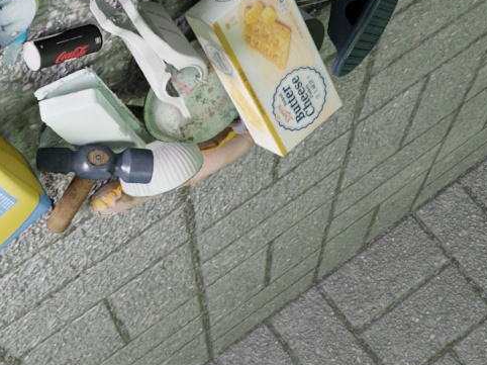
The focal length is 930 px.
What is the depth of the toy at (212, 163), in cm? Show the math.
Endpoints: (90, 209), (252, 137)
Real span ≈ 25.6 cm
Apparent span = √((252 − 90)² + (209 − 137)²) = 177 px
Distance = focal length × real span ÷ apparent span = 930 × 25.6 ÷ 177 = 134.5 cm
